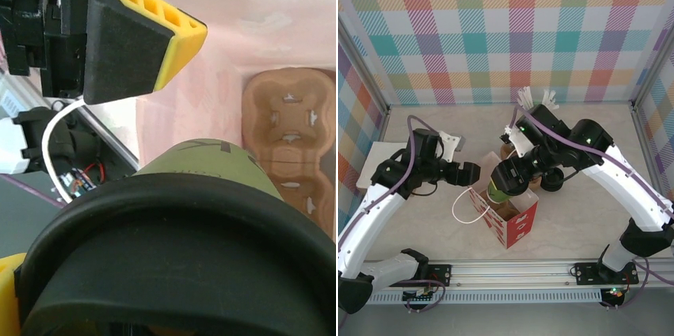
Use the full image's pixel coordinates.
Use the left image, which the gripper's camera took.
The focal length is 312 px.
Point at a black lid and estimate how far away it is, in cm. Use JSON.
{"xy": [187, 271], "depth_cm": 5.6}
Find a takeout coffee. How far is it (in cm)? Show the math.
Pixel: (199, 176)
Edges: (36, 240), (332, 240)
Size in the image = 332 − 36 = 296 px
Real size ≈ 6.7 cm
Depth = focal length × real size / size in the image = 312 × 6.7 / 296 = 7.1 cm
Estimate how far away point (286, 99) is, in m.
0.376
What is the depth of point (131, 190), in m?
0.066
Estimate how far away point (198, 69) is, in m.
0.267
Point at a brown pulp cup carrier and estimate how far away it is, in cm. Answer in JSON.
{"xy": [294, 139], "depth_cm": 36.9}
